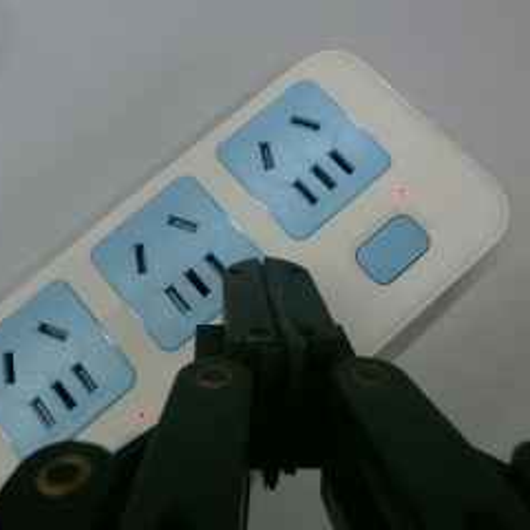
the blue button maximum length - 18 mm
the blue button - width - 11 mm
the blue button camera range - 119 mm
3D distance between the blue button at (396, 246) and the power strip at (325, 182) - 24 mm
